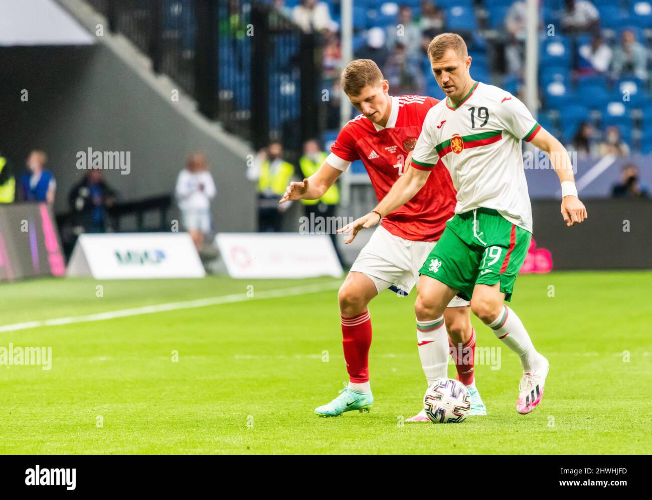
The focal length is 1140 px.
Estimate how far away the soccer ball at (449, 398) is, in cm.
643.4
